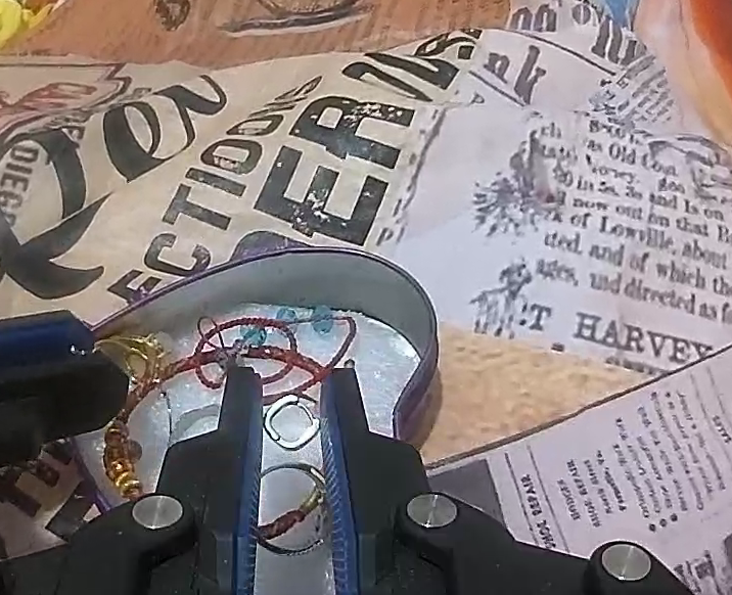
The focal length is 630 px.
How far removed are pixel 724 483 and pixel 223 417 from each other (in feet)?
0.460

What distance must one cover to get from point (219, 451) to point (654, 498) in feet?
0.396

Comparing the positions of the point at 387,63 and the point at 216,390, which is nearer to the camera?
the point at 216,390

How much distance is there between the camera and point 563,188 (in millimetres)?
220

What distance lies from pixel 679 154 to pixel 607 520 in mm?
152

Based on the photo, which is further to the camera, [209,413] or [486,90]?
[486,90]

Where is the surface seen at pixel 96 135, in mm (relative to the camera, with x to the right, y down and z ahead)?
(-122, -73, 263)

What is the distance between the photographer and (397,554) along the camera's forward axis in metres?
0.079

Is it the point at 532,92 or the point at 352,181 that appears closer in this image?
the point at 352,181

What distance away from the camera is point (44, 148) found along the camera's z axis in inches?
9.89

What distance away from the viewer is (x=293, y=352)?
16.4cm

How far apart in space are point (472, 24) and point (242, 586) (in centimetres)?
36.2

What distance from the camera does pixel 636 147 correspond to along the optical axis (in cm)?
23.0

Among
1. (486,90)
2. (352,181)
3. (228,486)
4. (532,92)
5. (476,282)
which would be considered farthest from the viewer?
(532,92)

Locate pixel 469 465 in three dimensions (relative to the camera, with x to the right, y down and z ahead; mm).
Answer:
(29, 45, 166)

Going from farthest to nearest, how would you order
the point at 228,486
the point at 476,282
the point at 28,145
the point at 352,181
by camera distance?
the point at 28,145 > the point at 352,181 > the point at 476,282 > the point at 228,486

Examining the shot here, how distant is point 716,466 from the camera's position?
15.7 cm

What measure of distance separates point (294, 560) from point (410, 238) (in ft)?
0.383

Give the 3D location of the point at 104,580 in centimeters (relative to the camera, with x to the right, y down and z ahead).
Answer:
(-3.0, 3.4, 6.5)

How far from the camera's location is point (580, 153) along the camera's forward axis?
0.227 meters

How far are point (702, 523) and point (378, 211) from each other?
146 millimetres

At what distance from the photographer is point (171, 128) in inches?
11.01

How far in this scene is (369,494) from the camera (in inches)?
3.50
